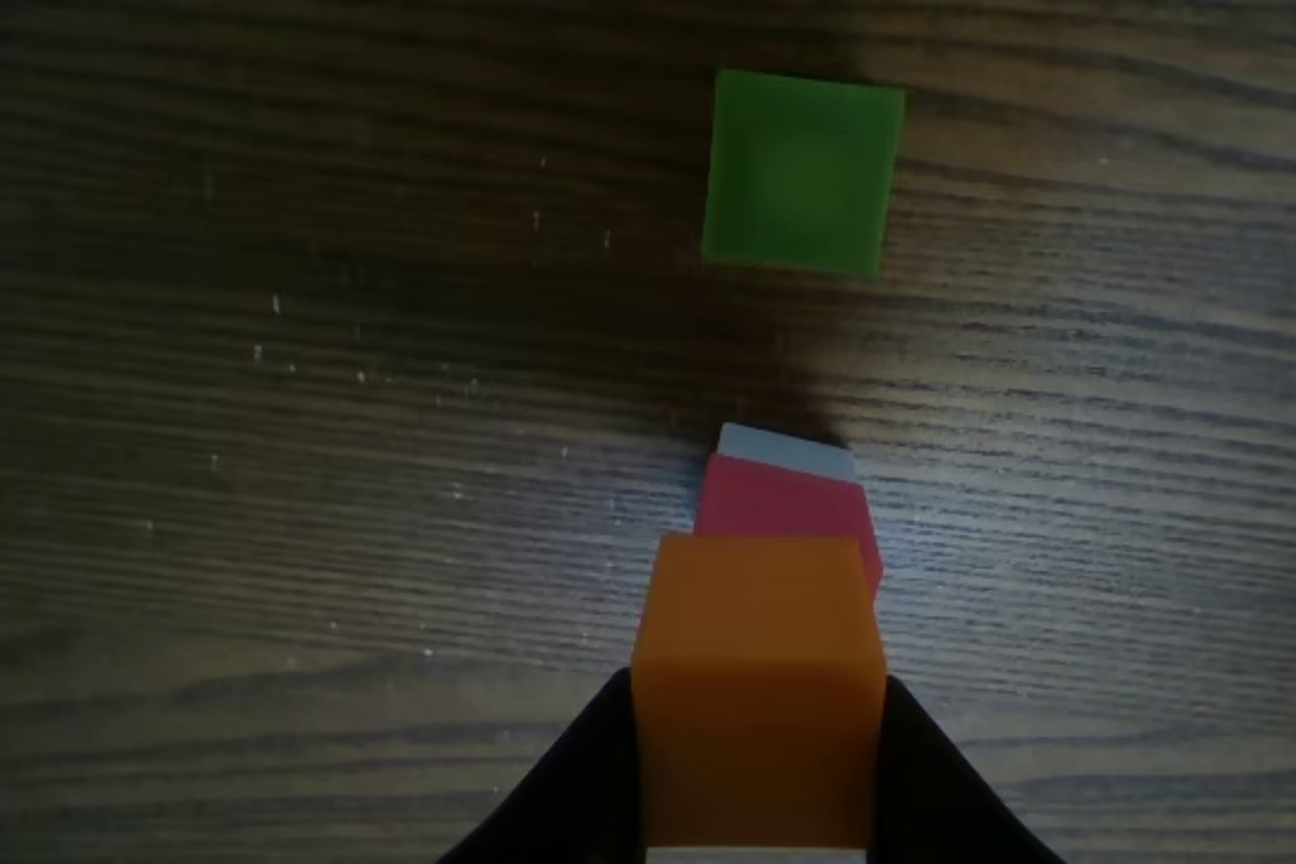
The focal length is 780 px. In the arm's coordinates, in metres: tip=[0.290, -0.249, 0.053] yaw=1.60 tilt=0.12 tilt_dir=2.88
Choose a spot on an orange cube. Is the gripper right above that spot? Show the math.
Orange cube: at (757, 685)
Where the gripper would land: (748, 721)
Offset right in the image ≈ 0.001 m
Offset up in the image ≈ 0.014 m
Image right, in the arm's axes = (cos(yaw), sin(yaw)) = (cos(1.60), sin(1.60)) = (-0.029, 1.000)
Image up, in the arm's axes = (-sin(yaw), cos(yaw)) = (-1.000, -0.029)
Move = offset right * image right + offset up * image up = 0.001 * (-0.029, 1.000) + 0.014 * (-1.000, -0.029) = (-0.014, 0.001) m
Goal = tip + move = (0.290, -0.249) + (-0.014, 0.001) = (0.276, -0.248) m
Distance to move = sqrt((-0.014)^2 + 0.001^2) = 0.014 m
Lined up (within 0.02 m)? 0.014 < 0.02, so yes
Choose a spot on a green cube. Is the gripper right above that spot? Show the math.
Green cube: at (805, 169)
Where the gripper would land: (748, 721)
Offset right in the image ≈ 0.008 m
Offset up in the image ≈ 0.064 m
Image right, in the arm's axes = (cos(yaw), sin(yaw)) = (cos(1.60), sin(1.60)) = (-0.029, 1.000)
Image up, in the arm's axes = (-sin(yaw), cos(yaw)) = (-1.000, -0.029)
Move = offset right * image right + offset up * image up = 0.008 * (-0.029, 1.000) + 0.064 * (-1.000, -0.029) = (-0.064, 0.006) m
Goal = tip + move = (0.290, -0.249) + (-0.064, 0.006) = (0.226, -0.243) m
Distance to move = sqrt((-0.064)^2 + 0.006^2) = 0.064 m
Lined up (within 0.02 m)? 0.064 >= 0.02, so no
